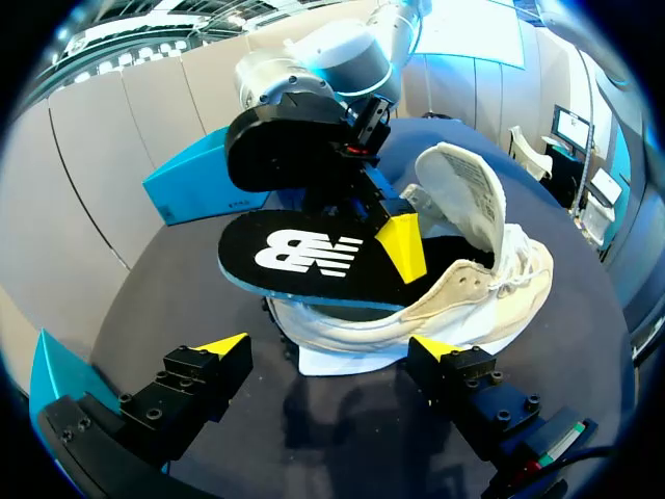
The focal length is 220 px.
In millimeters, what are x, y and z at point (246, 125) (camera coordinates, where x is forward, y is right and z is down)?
(117, -54, -84)

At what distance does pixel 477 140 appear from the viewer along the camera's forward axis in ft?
1.703

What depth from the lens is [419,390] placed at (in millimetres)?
150

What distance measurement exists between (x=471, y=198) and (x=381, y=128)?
0.252 ft

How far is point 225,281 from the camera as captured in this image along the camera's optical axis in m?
0.281

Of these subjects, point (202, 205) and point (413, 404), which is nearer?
point (413, 404)

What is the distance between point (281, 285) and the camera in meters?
0.097

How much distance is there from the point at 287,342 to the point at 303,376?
1.61 inches

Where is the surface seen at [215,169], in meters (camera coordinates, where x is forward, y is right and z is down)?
(0.340, -0.209, -0.155)

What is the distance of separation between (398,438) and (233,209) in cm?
44.5

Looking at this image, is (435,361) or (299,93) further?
(299,93)

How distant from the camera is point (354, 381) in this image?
169mm

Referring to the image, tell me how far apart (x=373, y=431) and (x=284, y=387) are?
9.0 centimetres

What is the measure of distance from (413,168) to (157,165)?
2011mm

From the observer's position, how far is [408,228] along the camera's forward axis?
0.120 meters

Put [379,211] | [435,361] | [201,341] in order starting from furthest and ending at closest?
[201,341]
[379,211]
[435,361]

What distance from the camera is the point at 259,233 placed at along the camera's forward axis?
113mm

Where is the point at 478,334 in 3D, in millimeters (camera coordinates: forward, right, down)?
(130, 111, 59)

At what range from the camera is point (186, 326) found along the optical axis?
23.5 cm

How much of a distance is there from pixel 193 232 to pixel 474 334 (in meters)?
0.488

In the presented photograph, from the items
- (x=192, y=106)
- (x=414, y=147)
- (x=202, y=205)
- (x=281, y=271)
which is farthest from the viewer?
(x=192, y=106)

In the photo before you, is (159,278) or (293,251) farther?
(159,278)

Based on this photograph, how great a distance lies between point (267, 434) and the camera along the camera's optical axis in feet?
0.461
